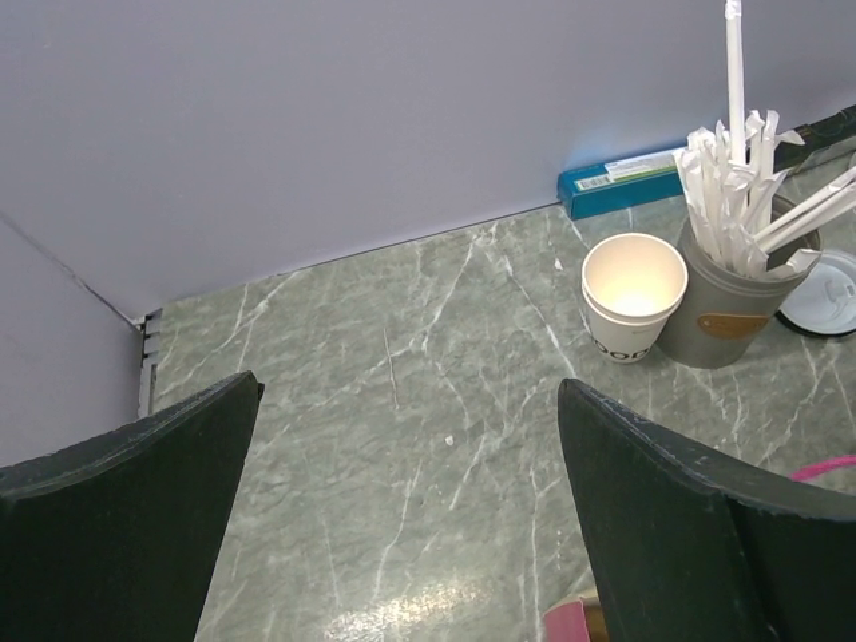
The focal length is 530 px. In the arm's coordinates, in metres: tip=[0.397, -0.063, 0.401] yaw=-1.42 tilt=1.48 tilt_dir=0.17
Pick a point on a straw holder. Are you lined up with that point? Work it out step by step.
Straw holder: pixel (729, 300)
Spot straight below the gripper: (472, 585)
Gap right in the image ≈ 0.232 m
Gap up in the image ≈ 0.200 m
Image right, in the arm's axes = (cos(yaw), sin(yaw)) = (cos(-1.42), sin(-1.42)) = (0.150, -0.989)
Image up, in the arm's axes = (-sin(yaw), cos(yaw)) = (0.989, 0.150)
Move = gap right × image right + gap up × image up = 0.232 × (0.150, -0.989) + 0.200 × (0.989, 0.150) = (0.233, -0.199) m
Target = tip + move = (0.397, -0.063) + (0.233, -0.199) = (0.630, -0.262) m
Length of the move = √(0.233² + (-0.199)²) = 0.306 m
Lined up (within 0.02 m)? 0.306 ≥ 0.02, so no
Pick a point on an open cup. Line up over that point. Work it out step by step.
Open cup: pixel (633, 294)
Spot straight below the gripper: (472, 585)
Gap right in the image ≈ 0.156 m
Gap up in the image ≈ 0.214 m
Image right, in the arm's axes = (cos(yaw), sin(yaw)) = (cos(-1.42), sin(-1.42)) = (0.150, -0.989)
Image up, in the arm's axes = (-sin(yaw), cos(yaw)) = (0.989, 0.150)
Move = gap right × image right + gap up × image up = 0.156 × (0.150, -0.989) + 0.214 × (0.989, 0.150) = (0.235, -0.122) m
Target = tip + move = (0.397, -0.063) + (0.235, -0.122) = (0.632, -0.185) m
Length of the move = √(0.235² + (-0.122)²) = 0.265 m
Lined up before moving (within 0.02 m)? 0.265 ≥ 0.02, so no
